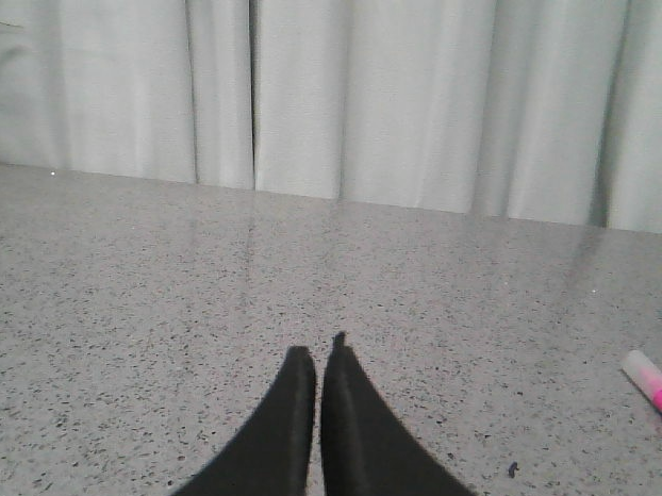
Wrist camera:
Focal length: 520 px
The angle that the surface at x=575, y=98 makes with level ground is 90 deg.
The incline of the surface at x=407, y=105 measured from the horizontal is 87 deg.
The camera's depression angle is 21 deg.
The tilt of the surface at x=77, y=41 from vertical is 1 deg.
